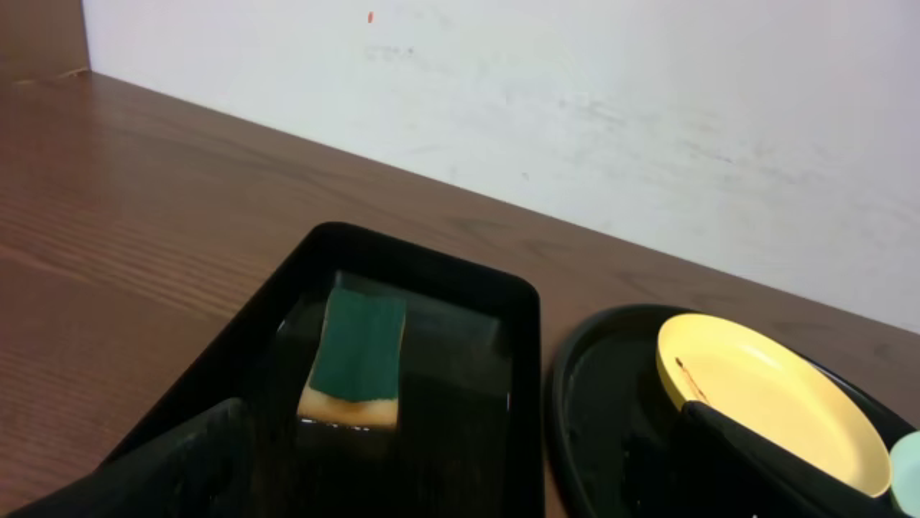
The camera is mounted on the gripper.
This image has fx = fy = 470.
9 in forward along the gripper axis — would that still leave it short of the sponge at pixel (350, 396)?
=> No.
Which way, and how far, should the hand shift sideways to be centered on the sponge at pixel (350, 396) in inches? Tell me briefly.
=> 2.5 in left or so.
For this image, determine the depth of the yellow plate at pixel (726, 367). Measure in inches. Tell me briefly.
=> 16.9 in, roughly.
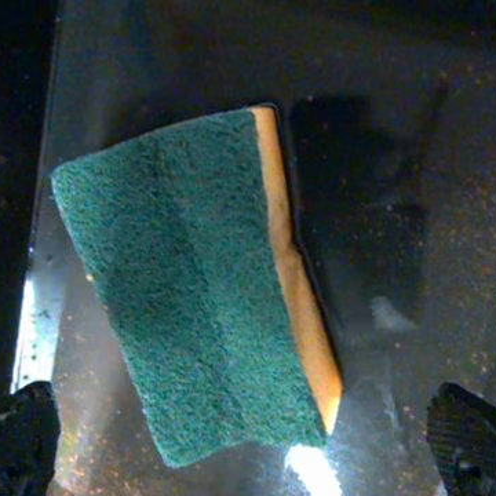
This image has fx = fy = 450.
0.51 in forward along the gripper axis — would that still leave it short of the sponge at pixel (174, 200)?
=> Yes.
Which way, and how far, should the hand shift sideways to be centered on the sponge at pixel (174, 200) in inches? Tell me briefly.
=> 0.6 in left or so.
